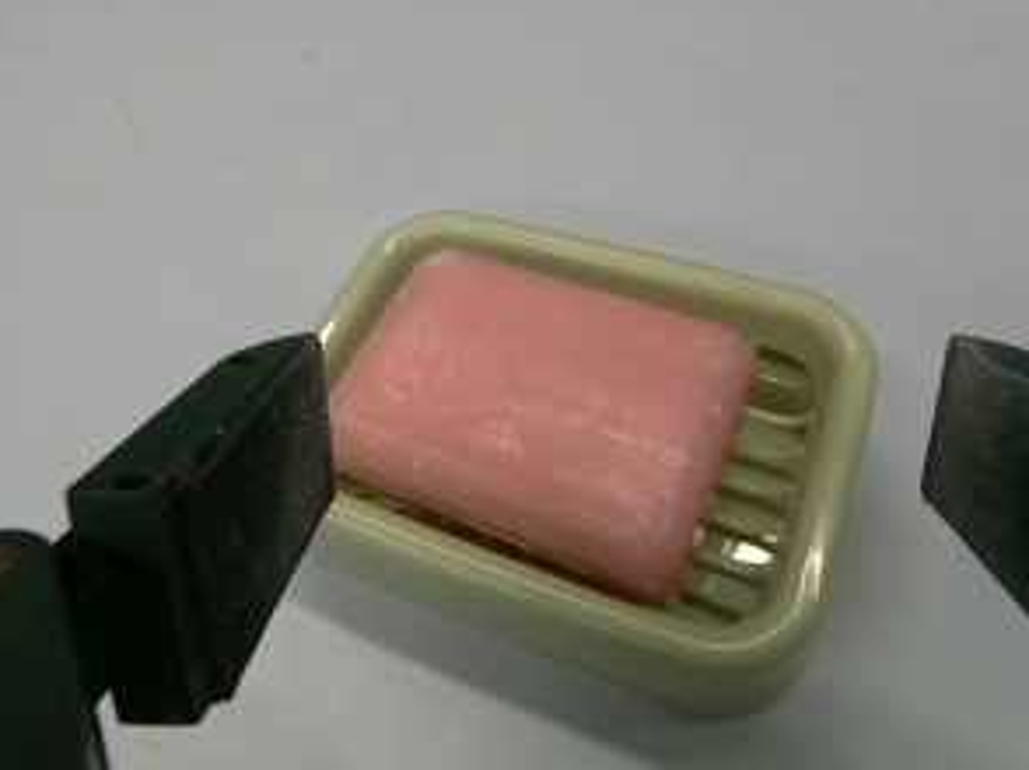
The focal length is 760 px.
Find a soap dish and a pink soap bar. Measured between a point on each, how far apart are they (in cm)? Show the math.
Soap dish: pixel (708, 652), depth ≈ 12.8 cm
Pink soap bar: pixel (537, 397), depth ≈ 14.6 cm
Difference across the image ≈ 5.2 cm
Depth difference = 14.6 - 12.8 = 1.8 cm
Distance = √(difference across the image² + depth difference²) = √(5.2² + 1.8²) = 5.5 cm
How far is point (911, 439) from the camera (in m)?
0.179
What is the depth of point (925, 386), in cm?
18.6
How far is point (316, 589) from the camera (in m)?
0.175
